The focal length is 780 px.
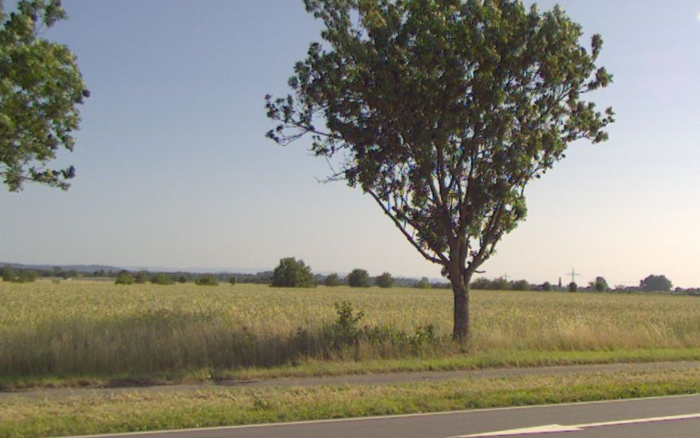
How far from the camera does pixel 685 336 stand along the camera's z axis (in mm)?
27899

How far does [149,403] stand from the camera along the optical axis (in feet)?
35.8

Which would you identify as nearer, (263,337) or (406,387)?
(406,387)

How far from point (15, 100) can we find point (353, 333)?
1012 cm

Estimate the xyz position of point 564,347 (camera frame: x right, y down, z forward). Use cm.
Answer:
(634, 364, 2286)

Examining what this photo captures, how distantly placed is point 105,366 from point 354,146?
9602 millimetres

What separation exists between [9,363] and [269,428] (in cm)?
967

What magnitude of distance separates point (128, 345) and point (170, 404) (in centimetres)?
837

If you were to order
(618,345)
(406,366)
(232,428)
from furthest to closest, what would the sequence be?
1. (618,345)
2. (406,366)
3. (232,428)

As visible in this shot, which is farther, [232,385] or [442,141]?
[442,141]

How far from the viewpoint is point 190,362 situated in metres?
18.0

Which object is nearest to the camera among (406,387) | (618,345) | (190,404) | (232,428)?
(232,428)

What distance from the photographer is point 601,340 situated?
2569cm

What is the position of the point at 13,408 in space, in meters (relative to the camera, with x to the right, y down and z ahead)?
(-4.42, 2.40, 10.21)

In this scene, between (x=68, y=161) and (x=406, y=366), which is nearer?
(x=68, y=161)

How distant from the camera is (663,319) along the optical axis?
28.9 m

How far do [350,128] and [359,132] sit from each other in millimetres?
1764

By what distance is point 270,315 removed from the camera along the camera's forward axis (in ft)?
79.4

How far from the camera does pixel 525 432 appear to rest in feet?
29.0

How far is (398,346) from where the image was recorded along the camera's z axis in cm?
2120

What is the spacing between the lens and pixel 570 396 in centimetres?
1217

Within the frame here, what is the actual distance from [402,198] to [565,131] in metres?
4.93

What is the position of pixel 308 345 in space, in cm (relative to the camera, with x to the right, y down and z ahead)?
(-108, 316, 2019)
